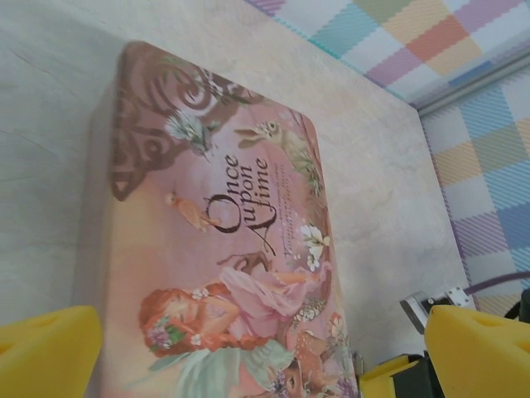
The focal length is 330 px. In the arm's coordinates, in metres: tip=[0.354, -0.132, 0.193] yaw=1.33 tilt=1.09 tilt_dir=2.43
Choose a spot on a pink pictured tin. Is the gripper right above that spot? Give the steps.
Pink pictured tin: at (224, 207)
Where the gripper would land: (138, 339)
Error right in the picture ≈ 0.042 m
Error up in the picture ≈ 0.080 m
Picture right, in the arm's axes = (cos(yaw), sin(yaw)) = (cos(1.33), sin(1.33)) = (0.238, 0.971)
Picture up, in the arm's axes = (-sin(yaw), cos(yaw)) = (-0.971, 0.238)
Move = error right × picture right + error up × picture up = 0.042 × (0.238, 0.971) + 0.080 × (-0.971, 0.238) = (-0.068, 0.060) m
Target = tip + move = (0.354, -0.132) + (-0.068, 0.060) = (0.286, -0.072) m
Distance to move = √((-0.068)² + 0.060²) = 0.091 m
Lined up (within 0.02 m)? 0.091 ≥ 0.02, so no
